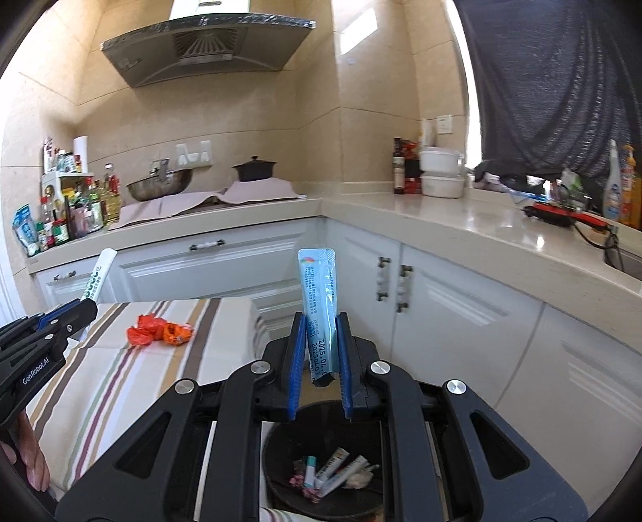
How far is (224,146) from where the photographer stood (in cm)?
113.6

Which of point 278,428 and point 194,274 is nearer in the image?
point 278,428

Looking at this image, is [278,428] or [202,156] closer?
[278,428]

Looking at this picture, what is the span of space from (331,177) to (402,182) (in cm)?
29.8

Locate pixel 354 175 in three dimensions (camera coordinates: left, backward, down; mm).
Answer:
(-130, -947, -335)

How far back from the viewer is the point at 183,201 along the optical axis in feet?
2.431

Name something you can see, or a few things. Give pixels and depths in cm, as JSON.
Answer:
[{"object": "blue sachet", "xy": [319, 297], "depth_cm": 12.9}, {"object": "black bin", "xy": [281, 454], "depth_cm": 38.3}]

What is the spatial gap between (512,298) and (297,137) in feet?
4.284

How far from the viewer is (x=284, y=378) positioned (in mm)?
76

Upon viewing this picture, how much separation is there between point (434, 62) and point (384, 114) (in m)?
0.402

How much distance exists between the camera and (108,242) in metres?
0.569

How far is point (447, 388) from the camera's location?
63mm

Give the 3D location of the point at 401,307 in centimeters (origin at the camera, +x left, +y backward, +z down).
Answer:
(-18.4, -54.6, 11.2)

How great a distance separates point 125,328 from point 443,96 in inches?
54.21

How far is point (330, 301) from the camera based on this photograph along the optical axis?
0.420 ft

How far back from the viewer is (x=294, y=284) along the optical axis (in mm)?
915

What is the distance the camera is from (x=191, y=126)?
40.42 inches

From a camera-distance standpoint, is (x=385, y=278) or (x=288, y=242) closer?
(x=385, y=278)
